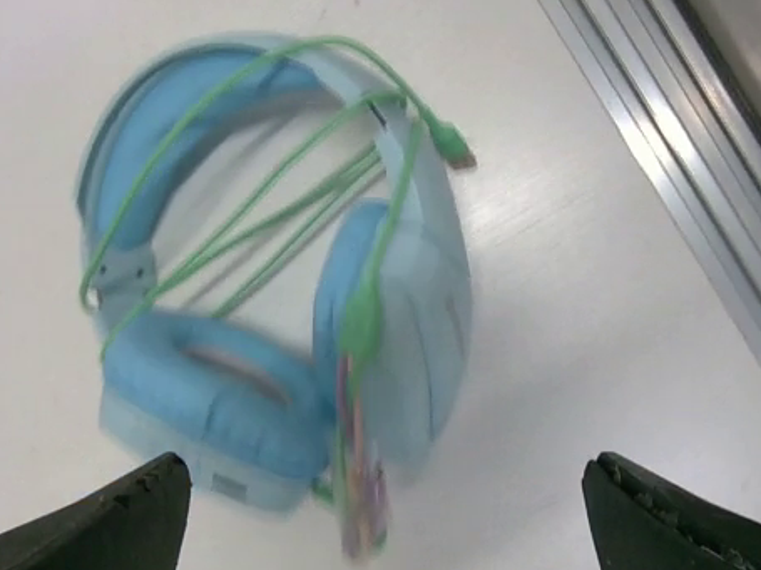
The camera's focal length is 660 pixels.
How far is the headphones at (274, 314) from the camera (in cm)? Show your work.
True size: about 19.9 cm
Opposite edges: (271, 35), (277, 510)
Size in pixels = sqrt((277 - 271)^2 + (510 - 35)^2) = 475 px
Depth = focal length * true size / size in pixels = 660 * 19.9 / 475 = 27.7 cm
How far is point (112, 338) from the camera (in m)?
0.27
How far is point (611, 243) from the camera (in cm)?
33.1
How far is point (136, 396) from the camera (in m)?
0.26
